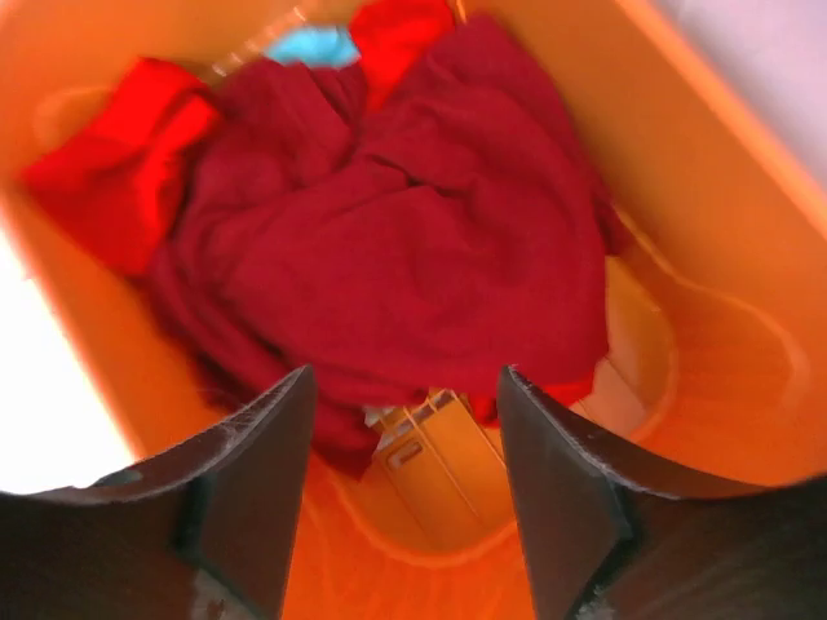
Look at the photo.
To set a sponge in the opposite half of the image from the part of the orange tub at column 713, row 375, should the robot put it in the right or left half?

left

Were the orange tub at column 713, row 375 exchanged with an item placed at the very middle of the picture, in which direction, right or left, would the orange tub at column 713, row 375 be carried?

left

